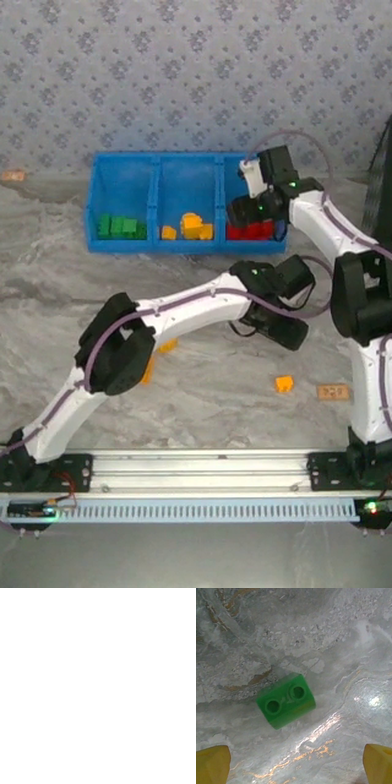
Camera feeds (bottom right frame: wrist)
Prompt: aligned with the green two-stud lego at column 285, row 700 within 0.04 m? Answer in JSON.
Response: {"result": true}

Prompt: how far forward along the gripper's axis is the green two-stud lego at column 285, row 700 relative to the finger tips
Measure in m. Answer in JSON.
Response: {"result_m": 0.016}

